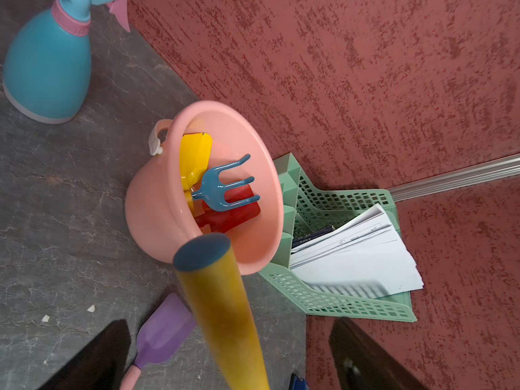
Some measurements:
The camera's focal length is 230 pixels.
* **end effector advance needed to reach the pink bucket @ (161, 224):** 6.7 inches.
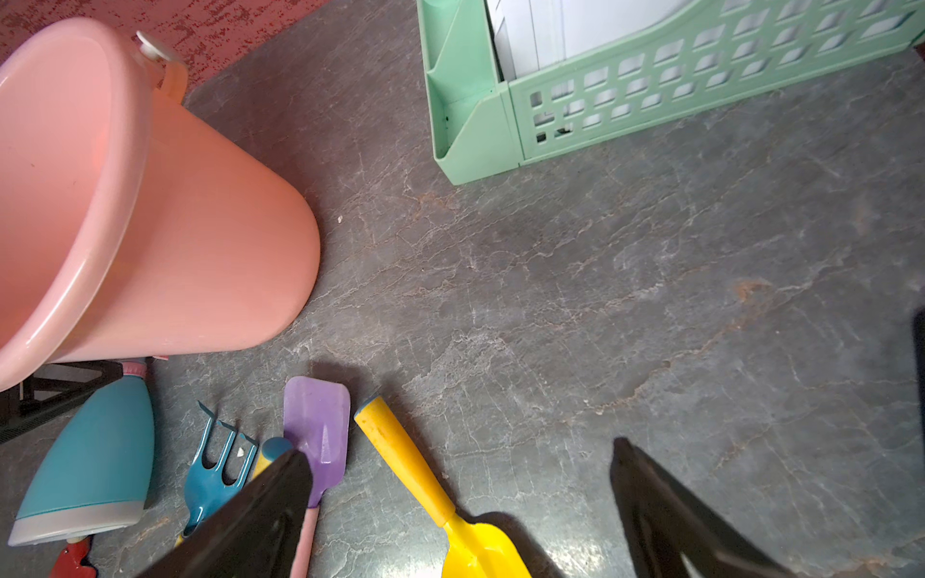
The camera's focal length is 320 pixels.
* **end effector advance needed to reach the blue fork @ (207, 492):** 5.5 inches.
